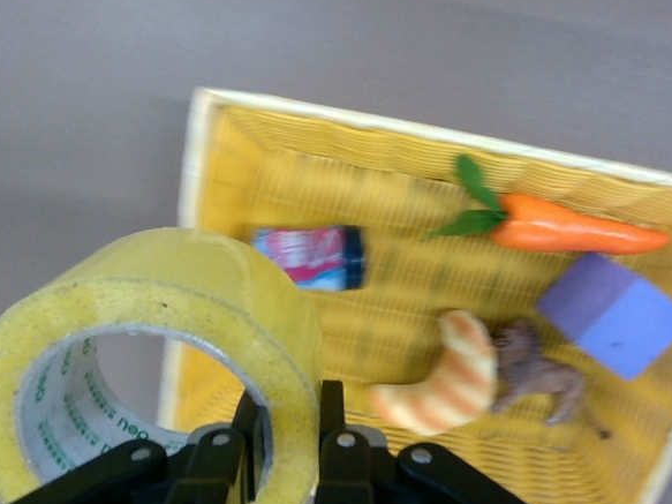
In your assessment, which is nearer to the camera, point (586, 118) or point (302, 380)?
point (302, 380)

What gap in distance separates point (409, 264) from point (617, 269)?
0.15 metres

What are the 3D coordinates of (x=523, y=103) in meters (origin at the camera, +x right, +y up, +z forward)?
(0.139, 0.110, 0.329)

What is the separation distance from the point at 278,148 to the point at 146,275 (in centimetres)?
22.4

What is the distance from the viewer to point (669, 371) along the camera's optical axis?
0.34m

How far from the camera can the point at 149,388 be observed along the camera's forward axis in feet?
1.30

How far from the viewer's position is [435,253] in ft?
1.17

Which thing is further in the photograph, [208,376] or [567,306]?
[208,376]

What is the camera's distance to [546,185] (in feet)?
1.02

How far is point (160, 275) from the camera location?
0.387 ft

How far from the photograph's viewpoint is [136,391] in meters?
0.40

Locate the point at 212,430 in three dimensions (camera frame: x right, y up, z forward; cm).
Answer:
(-3.4, -4.9, 12.3)

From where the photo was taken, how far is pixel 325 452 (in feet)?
0.37

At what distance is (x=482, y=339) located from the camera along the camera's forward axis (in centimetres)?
35.4

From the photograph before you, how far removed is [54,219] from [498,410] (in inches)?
15.43

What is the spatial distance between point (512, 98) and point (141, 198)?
0.29 meters

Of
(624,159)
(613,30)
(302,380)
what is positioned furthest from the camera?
(624,159)

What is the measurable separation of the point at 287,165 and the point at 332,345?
0.16 metres

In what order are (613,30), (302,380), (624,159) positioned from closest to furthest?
1. (302,380)
2. (613,30)
3. (624,159)

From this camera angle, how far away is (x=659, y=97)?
1.077 ft

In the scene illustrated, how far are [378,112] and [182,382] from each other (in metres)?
0.25

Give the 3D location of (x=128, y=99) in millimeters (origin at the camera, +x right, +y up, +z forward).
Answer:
(-154, 113, 325)

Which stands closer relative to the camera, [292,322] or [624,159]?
[292,322]
